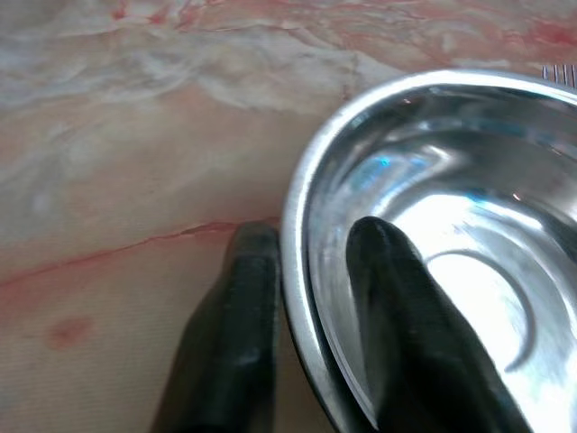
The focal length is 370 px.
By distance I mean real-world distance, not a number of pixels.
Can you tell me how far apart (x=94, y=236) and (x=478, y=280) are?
0.492ft

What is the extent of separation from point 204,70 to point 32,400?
16.6cm

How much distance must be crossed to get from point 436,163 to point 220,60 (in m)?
0.134

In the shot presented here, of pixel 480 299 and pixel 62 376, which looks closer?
pixel 62 376

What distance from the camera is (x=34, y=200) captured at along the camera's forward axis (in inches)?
5.84

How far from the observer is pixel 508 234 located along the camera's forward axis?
14.8cm

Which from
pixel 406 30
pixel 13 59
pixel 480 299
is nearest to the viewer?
pixel 480 299

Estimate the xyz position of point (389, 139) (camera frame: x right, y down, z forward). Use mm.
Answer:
(36, -28, 135)

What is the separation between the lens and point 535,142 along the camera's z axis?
0.142 meters

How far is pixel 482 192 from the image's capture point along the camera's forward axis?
0.498 ft

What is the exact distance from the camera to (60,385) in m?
0.112

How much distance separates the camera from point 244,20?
232mm

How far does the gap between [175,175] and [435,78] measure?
0.111 m

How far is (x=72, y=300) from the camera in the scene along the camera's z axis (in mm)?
127

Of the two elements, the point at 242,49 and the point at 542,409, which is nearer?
the point at 542,409

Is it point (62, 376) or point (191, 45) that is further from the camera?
point (191, 45)

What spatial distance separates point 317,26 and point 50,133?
0.550 ft

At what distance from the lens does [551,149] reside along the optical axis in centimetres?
14.1

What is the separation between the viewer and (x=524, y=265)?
14.4cm

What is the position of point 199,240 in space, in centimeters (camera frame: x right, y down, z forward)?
(-3.6, 1.0, 14.4)

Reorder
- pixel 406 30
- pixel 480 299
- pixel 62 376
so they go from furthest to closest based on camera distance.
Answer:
pixel 406 30 > pixel 480 299 > pixel 62 376

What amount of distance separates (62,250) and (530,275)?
0.591 feet

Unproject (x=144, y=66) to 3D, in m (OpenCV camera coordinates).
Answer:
(-0.081, -0.082, 0.200)
